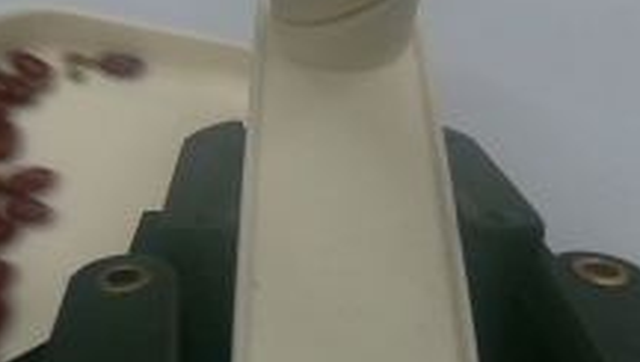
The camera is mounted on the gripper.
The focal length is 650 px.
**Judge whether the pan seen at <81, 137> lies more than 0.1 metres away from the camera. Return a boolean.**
true

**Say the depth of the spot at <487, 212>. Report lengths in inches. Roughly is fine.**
3 inches

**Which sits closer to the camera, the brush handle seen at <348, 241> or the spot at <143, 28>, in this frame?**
the brush handle seen at <348, 241>

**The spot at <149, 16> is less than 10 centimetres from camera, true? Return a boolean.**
false

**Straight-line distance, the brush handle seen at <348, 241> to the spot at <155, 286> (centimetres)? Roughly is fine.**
2 centimetres

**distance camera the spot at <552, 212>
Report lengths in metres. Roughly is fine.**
0.21 metres

